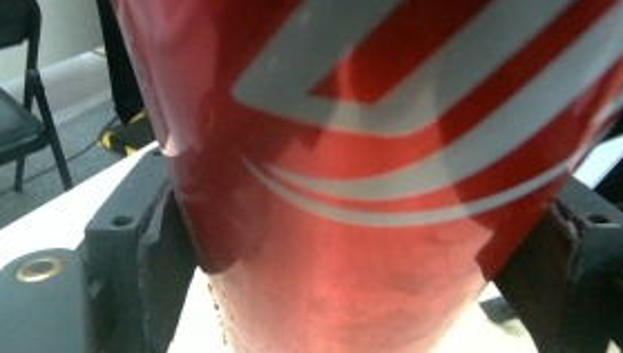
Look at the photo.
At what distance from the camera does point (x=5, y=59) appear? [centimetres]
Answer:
144.8 centimetres
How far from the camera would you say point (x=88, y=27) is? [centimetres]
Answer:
167.1 centimetres
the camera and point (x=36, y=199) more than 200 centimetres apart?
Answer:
No
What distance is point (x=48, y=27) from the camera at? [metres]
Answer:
1.519 metres
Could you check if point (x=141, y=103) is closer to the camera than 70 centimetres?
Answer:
No
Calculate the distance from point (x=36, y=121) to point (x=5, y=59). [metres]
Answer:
0.613 metres
